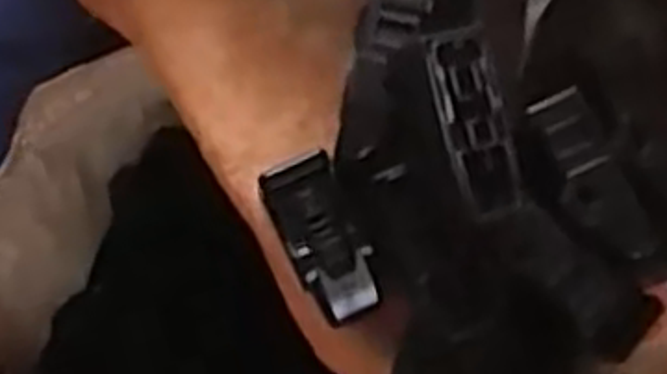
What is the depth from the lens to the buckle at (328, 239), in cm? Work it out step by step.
Edge pixels: (287, 164), (359, 319)
Real size parallel to the image plane ≈ 4.9 cm
Apparent size = sqrt((359 - 287)^2 + (319 - 164)^2) = 171 px
Focal length ≈ 1160 px
Distance from the camera = focal length * real size / apparent size = 1160 * 4.9 / 171 = 33.2 cm
